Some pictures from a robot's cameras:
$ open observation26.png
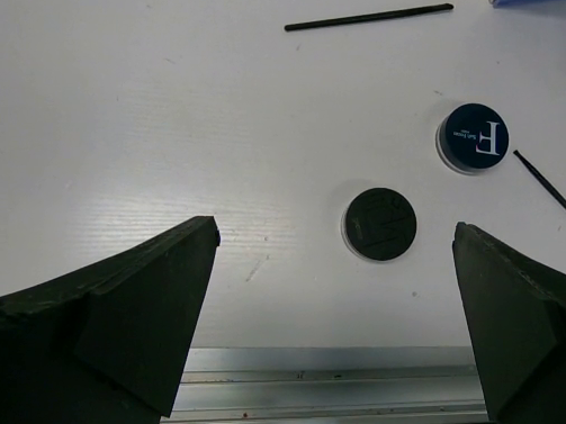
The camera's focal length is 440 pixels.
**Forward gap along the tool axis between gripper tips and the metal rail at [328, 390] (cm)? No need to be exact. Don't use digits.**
Two centimetres.

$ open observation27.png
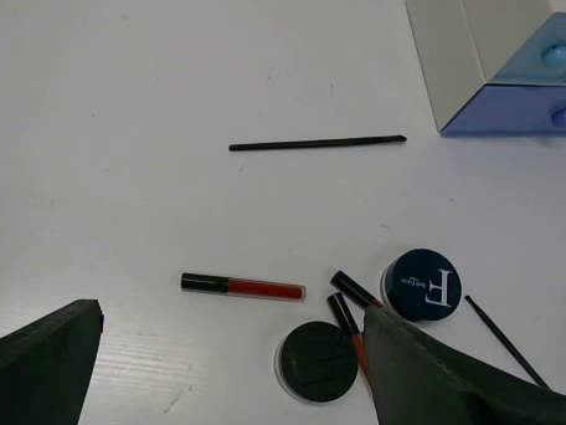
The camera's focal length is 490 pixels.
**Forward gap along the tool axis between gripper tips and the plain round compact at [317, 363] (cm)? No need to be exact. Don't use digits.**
Ten centimetres.

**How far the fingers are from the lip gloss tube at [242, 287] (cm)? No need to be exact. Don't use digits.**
Twenty-five centimetres.

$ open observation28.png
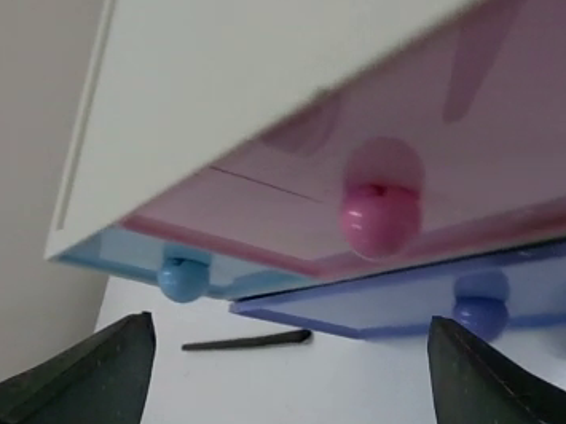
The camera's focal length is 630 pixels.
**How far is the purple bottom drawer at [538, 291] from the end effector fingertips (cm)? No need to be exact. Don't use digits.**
Eight centimetres.

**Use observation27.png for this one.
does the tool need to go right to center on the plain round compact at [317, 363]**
Yes.

